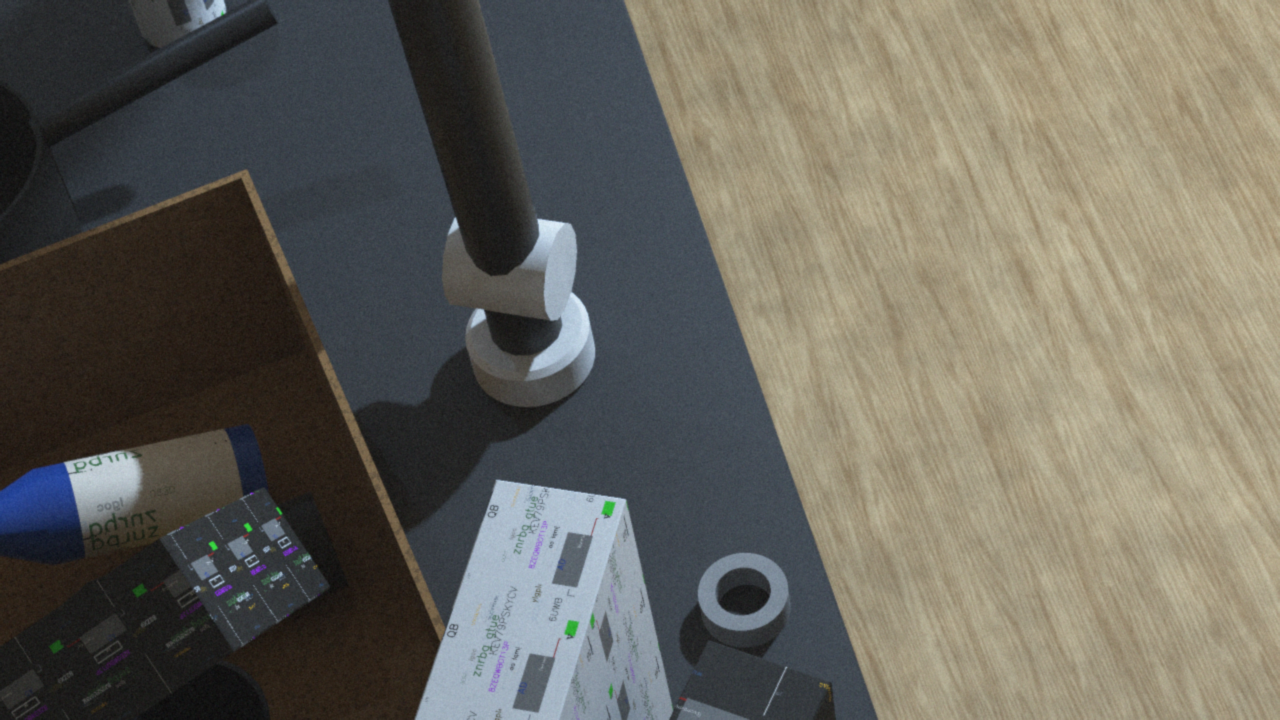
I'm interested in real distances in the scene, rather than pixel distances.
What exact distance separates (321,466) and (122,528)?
0.145m

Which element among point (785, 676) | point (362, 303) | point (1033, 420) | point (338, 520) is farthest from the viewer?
point (1033, 420)

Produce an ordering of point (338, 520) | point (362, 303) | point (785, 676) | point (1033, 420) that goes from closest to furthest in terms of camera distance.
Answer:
1. point (785, 676)
2. point (338, 520)
3. point (362, 303)
4. point (1033, 420)

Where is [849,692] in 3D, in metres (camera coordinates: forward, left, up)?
(1.366, -0.117, -0.186)

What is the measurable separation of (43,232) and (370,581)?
0.336 metres

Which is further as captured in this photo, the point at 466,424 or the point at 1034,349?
the point at 1034,349

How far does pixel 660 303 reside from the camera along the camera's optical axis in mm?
1548

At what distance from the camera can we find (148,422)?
1.536 meters

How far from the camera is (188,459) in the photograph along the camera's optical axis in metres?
1.414

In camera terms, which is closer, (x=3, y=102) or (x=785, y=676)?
(x=785, y=676)

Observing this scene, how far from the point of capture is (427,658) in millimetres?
1408

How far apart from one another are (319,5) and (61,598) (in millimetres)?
502

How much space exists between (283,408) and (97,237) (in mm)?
179

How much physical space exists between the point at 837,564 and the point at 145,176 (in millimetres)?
764

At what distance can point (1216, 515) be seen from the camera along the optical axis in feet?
6.985

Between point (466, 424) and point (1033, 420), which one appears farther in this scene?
point (1033, 420)

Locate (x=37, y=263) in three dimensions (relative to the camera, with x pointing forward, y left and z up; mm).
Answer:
(1410, 348, 56)

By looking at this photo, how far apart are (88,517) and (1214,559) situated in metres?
1.081

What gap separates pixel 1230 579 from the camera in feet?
6.854

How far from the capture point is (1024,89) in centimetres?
245.2

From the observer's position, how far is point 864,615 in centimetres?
211.1

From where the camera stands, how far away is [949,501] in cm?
217.0

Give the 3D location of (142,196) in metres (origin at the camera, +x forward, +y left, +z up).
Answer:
(1.657, 0.338, 0.111)
